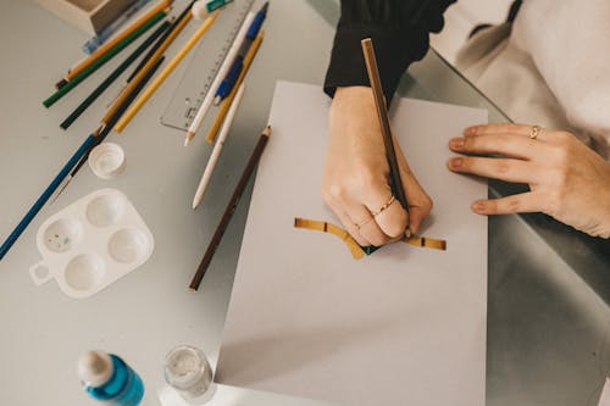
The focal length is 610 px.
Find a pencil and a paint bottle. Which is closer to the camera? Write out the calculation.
Pencil: pixel (383, 121), depth ≈ 48.8 cm
Paint bottle: pixel (110, 379), depth ≈ 43.1 cm
Depths: 43.1 < 48.8
Closer to the camera: paint bottle
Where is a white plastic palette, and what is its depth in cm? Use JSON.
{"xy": [92, 244], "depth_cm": 52.7}
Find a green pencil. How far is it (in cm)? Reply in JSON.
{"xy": [103, 60], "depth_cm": 60.0}
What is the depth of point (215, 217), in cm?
54.5
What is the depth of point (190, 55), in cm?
61.4
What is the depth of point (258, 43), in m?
0.62
